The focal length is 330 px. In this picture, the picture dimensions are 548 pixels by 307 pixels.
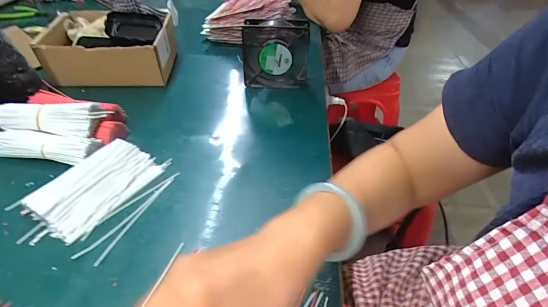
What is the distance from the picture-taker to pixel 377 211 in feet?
1.11

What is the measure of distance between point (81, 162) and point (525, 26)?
50.8 cm

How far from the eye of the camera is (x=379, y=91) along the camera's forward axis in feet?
4.04

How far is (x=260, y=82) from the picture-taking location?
2.113 ft

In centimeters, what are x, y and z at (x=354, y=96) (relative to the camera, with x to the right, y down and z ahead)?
(29.4, -20.8, 121.0)

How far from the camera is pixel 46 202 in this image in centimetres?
39.7

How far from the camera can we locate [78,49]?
579mm

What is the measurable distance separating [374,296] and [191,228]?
0.733ft

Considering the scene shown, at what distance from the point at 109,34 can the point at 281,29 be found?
1.139ft

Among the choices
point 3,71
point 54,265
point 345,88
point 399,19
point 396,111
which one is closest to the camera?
point 54,265

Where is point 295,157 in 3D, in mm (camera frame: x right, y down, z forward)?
(32, 7, 494)

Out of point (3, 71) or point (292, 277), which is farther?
point (3, 71)

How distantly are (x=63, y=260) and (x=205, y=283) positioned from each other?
25.0 centimetres

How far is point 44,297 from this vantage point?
324 millimetres

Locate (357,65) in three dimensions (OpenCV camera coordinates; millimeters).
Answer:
(270, -285, 1077)

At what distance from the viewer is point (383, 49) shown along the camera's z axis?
1.06m

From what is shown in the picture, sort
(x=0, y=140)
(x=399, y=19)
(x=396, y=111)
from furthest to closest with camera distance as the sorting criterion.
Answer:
(x=396, y=111), (x=399, y=19), (x=0, y=140)

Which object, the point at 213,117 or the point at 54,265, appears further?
the point at 213,117

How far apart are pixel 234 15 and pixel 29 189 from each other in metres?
0.54

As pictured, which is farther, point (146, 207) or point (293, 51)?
point (293, 51)

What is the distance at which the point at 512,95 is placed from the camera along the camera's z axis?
0.24 m

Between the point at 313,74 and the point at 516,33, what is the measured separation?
1.461ft

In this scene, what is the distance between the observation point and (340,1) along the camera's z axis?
2.873ft
